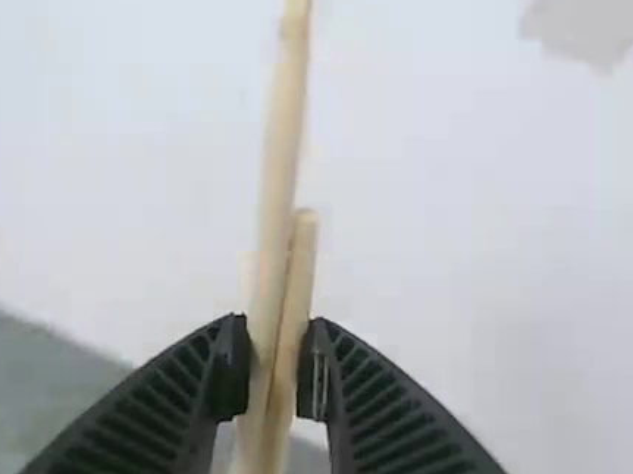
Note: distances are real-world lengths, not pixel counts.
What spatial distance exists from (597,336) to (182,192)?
0.29 metres

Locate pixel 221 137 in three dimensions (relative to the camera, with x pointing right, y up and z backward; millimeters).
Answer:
(-63, 65, -431)

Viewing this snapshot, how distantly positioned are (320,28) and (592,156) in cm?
16.6

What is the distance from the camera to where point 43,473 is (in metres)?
0.08

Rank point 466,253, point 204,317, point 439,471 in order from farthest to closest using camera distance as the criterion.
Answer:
point 204,317 > point 466,253 > point 439,471

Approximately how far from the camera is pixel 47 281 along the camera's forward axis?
21.52 inches

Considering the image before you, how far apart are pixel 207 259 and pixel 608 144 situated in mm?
279

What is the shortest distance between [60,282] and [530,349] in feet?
1.20

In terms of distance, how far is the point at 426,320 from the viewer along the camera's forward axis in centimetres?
45.0

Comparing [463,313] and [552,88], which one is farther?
[463,313]

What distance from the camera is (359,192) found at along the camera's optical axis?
1.370ft

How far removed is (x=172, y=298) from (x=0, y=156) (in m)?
0.17

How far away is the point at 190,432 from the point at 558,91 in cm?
31.0

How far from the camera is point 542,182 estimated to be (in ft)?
1.24

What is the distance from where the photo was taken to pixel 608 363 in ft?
1.39

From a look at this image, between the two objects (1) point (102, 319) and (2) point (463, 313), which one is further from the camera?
(1) point (102, 319)

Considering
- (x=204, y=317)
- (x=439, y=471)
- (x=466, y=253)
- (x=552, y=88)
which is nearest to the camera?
(x=439, y=471)

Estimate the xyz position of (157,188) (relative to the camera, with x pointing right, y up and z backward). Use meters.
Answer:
(-0.112, 0.034, -0.469)

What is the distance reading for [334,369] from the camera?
0.11 metres

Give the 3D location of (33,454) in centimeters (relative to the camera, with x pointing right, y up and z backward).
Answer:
(-19.7, -15.1, -47.2)

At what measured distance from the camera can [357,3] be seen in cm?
35.5

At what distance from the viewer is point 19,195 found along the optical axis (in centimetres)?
51.4

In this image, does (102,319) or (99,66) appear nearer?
(99,66)
